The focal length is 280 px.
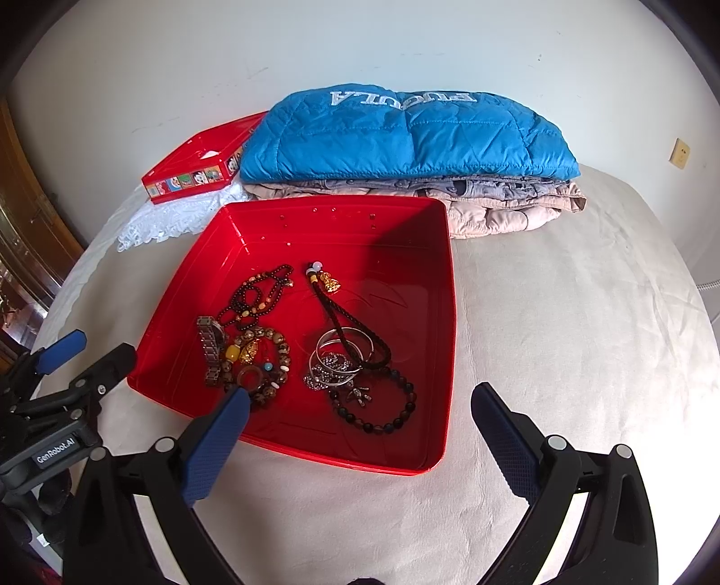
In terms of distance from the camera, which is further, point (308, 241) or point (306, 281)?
point (308, 241)

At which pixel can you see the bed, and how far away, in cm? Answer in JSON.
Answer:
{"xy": [585, 338], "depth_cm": 21.2}

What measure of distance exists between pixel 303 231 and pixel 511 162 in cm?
26.0

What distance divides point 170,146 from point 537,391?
0.942 m

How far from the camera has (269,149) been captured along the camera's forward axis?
0.317m

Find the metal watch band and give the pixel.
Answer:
(211, 347)

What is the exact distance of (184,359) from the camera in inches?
9.46

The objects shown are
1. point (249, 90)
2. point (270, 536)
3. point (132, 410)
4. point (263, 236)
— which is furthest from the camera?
point (249, 90)

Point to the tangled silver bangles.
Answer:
(337, 356)

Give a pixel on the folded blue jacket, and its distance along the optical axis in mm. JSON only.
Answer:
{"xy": [405, 135], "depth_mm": 285}

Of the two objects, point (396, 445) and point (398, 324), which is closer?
point (396, 445)

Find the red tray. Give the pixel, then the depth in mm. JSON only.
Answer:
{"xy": [432, 315], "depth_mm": 247}

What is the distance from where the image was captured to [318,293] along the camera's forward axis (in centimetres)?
27.2

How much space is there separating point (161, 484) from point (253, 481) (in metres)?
0.165

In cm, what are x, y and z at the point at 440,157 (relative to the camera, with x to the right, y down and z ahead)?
(9.2, -17.1, 27.4)

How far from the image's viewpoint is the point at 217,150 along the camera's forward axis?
1.829 feet

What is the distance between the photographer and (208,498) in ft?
0.546

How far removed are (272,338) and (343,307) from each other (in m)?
0.074

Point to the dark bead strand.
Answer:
(382, 405)

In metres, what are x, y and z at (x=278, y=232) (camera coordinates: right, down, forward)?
(-0.097, -0.088, 0.312)

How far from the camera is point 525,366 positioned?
20.8 cm

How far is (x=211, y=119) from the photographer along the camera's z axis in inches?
19.55

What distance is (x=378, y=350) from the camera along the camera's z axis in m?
0.234
